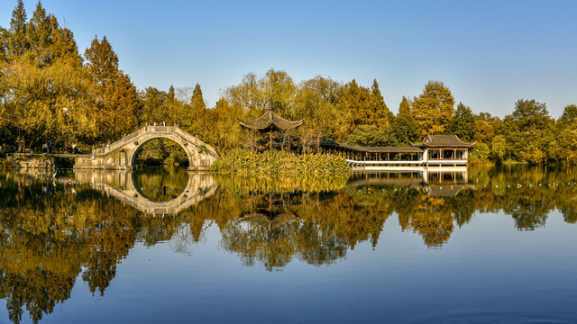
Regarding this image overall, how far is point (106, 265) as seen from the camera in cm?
770

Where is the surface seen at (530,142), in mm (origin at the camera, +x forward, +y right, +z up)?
(59344, 31731, 2541)

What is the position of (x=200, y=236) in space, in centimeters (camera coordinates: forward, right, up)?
(1044, -203, -171)

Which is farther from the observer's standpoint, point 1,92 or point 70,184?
point 1,92

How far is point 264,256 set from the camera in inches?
334

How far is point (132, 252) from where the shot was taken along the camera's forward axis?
872 centimetres

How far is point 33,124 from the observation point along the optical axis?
3553 cm

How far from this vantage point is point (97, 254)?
27.5 ft

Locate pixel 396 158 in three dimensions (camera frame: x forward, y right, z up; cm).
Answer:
(5447, 1296, 38)

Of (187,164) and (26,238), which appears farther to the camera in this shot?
(187,164)

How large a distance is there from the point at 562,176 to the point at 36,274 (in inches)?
1420

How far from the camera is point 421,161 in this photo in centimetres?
4909

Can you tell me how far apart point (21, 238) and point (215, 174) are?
2664cm

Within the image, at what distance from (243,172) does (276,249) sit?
85.7 feet

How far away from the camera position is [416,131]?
58.3 m

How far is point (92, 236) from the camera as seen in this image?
990cm

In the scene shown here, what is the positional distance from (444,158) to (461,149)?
92.0 inches

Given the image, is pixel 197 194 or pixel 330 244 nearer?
pixel 330 244

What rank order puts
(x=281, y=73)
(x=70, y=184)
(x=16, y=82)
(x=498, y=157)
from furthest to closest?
(x=498, y=157) > (x=281, y=73) > (x=16, y=82) > (x=70, y=184)

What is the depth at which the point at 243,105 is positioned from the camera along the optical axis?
137 ft

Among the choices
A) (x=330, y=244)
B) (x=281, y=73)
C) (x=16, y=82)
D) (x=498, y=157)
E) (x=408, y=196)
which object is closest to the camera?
(x=330, y=244)

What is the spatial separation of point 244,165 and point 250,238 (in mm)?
25602

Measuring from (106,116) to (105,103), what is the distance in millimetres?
1794
